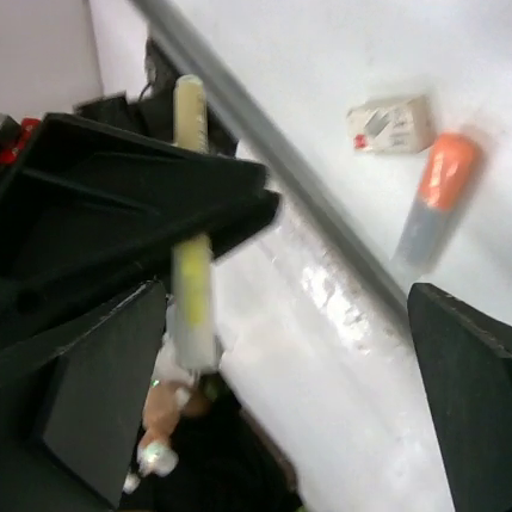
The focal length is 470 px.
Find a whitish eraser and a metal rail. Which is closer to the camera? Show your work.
Whitish eraser: pixel (386, 124), depth: about 28.4 cm
Metal rail: pixel (173, 34), depth: about 50.1 cm
Depths: 28.4 < 50.1
Closer to the camera: whitish eraser
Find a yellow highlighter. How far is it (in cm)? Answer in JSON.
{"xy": [191, 326], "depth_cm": 14.8}
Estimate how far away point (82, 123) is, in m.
0.17
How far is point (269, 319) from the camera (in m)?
0.61
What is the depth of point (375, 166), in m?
0.33
